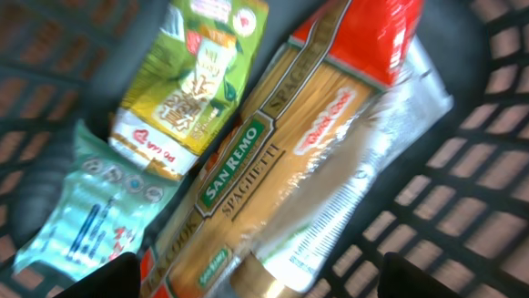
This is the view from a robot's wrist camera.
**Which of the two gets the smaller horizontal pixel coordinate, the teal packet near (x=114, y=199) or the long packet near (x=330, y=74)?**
The teal packet

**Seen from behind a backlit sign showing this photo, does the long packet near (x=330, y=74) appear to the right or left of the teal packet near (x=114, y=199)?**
Left

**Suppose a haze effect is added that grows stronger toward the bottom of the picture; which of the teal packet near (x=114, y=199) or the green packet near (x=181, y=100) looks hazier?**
The teal packet

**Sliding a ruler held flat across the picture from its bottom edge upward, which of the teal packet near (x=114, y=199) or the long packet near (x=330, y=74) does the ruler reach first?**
The teal packet

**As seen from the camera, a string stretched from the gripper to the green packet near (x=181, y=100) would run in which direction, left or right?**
Left

